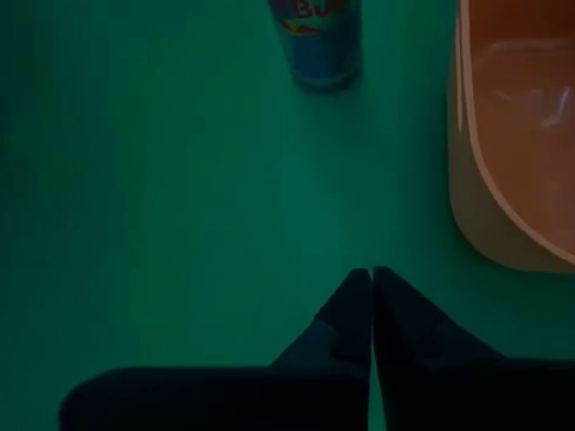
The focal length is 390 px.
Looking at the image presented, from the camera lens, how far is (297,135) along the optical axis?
26.9 centimetres

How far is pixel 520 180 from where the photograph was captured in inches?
9.00

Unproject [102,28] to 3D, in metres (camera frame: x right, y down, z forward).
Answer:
(-0.146, -0.148, 0.324)

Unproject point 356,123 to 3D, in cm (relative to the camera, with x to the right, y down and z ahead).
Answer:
(4.7, -6.2, 26.2)

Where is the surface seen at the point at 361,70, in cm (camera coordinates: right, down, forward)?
(5.2, -10.2, 27.2)

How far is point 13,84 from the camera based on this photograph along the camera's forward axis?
326 mm

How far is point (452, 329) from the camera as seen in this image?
68mm

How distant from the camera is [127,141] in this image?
293mm

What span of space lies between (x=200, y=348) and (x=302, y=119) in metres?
0.164

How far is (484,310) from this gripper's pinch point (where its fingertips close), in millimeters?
149

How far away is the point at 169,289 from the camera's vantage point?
0.851ft

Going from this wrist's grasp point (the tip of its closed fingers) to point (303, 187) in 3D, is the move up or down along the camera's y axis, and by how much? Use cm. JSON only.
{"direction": "up", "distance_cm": 3.8}

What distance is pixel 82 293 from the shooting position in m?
0.270

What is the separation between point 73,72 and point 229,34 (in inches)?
4.93

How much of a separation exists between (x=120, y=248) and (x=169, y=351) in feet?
0.253

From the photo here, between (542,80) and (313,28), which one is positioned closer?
(313,28)

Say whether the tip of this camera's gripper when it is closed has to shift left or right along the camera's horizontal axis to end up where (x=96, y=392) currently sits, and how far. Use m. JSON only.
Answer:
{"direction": "left", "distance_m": 0.039}

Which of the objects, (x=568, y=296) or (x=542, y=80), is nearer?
(x=568, y=296)

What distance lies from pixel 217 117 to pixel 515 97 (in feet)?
0.662

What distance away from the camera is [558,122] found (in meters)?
0.232

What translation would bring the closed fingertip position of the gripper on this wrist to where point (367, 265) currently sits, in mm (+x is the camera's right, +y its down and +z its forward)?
(28, 11, 130)

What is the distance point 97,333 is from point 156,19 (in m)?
0.236

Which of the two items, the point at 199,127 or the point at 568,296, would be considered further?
the point at 199,127

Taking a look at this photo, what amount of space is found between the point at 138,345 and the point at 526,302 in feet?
0.778

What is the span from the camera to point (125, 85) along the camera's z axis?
0.306 metres
